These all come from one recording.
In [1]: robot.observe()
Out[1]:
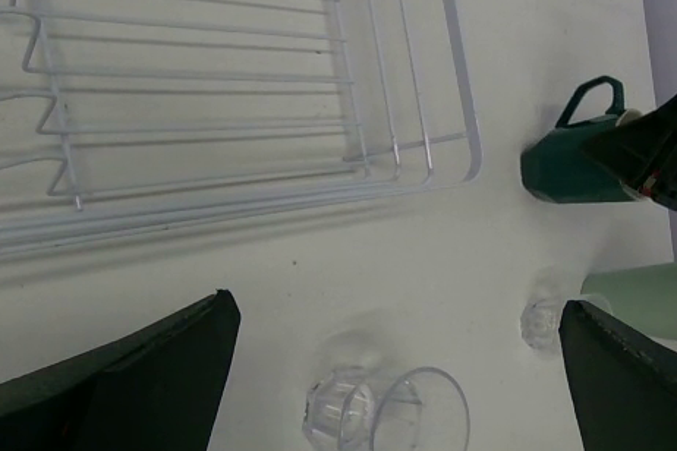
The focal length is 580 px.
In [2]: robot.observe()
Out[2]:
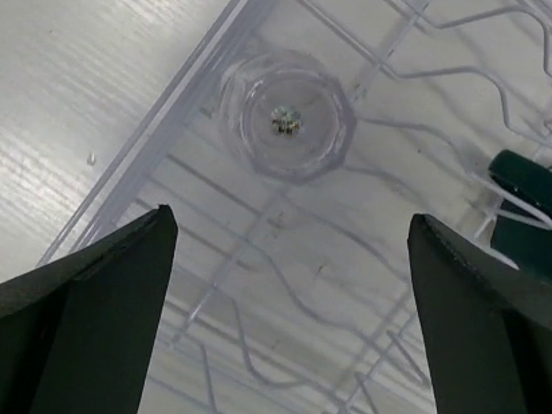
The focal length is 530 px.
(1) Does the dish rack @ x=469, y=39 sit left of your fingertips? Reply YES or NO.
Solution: NO
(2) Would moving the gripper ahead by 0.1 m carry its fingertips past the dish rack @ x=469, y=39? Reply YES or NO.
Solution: NO
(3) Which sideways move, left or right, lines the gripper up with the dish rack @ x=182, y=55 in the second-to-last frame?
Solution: left
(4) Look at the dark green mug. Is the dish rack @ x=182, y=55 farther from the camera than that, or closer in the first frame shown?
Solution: closer
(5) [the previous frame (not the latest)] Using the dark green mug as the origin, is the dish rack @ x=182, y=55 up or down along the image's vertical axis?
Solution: up
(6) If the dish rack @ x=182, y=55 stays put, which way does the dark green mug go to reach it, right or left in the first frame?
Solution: left
